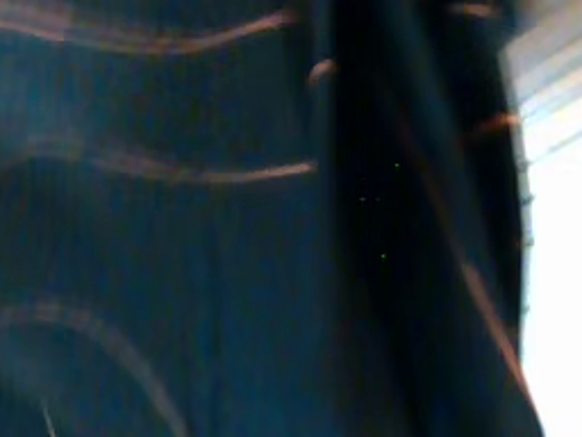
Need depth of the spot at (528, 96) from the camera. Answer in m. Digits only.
0.129
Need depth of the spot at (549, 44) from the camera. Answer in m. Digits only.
0.124
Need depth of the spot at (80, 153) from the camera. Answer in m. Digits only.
0.150
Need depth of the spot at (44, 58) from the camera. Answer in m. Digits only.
0.143
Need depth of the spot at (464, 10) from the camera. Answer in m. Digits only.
0.123
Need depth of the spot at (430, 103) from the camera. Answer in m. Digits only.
0.127
